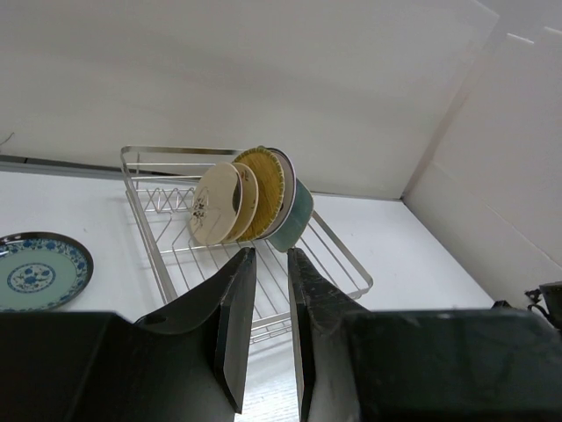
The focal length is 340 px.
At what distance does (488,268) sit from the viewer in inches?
35.11

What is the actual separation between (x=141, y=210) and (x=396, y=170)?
77.7 cm

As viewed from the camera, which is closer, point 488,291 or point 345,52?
point 345,52

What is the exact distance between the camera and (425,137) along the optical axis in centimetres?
101.6

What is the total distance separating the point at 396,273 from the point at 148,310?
0.531 m

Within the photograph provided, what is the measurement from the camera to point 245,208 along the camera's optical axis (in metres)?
0.578

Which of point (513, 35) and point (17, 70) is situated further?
point (513, 35)

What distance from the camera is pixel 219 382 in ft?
0.237

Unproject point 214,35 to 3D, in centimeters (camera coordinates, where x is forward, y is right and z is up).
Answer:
(62.8, -12.7, 33.2)

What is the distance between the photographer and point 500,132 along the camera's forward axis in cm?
87.0

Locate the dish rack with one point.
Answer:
(158, 251)

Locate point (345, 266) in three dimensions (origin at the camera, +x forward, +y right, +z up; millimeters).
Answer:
(731, 132, -108)

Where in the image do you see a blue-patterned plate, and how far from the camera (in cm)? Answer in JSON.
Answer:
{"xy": [39, 269], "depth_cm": 48.0}

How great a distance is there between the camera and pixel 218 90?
695 millimetres

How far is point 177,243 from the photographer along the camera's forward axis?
616mm

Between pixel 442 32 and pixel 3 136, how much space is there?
944mm

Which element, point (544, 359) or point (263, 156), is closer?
point (544, 359)

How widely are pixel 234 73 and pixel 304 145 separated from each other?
0.260 m

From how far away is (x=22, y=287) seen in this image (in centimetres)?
45.0
